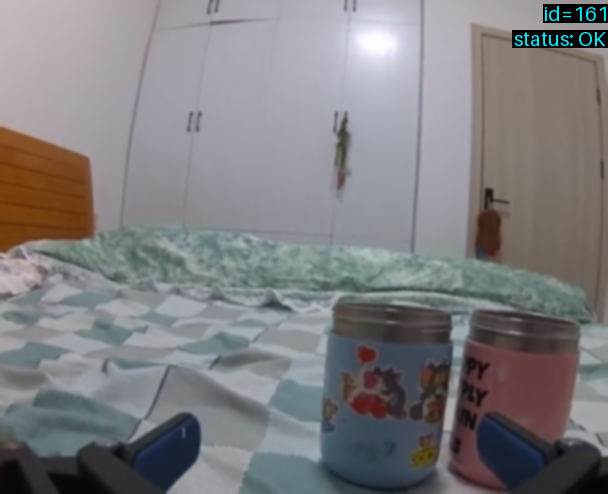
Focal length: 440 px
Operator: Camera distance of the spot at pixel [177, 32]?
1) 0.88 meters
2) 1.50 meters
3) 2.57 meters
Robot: 3
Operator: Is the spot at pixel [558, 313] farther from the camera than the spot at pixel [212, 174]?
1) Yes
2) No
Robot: 2
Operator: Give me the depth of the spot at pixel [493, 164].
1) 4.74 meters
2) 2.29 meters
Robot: 2
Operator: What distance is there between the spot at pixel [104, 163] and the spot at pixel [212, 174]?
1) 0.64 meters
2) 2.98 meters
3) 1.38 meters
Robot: 1
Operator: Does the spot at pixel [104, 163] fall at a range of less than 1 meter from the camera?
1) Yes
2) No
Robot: 2
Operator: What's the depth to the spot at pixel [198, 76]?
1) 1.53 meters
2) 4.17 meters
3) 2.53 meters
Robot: 3
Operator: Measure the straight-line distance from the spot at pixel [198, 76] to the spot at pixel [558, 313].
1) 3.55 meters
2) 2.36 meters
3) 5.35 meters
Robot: 2
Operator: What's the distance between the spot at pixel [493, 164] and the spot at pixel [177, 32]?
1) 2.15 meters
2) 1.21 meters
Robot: 1
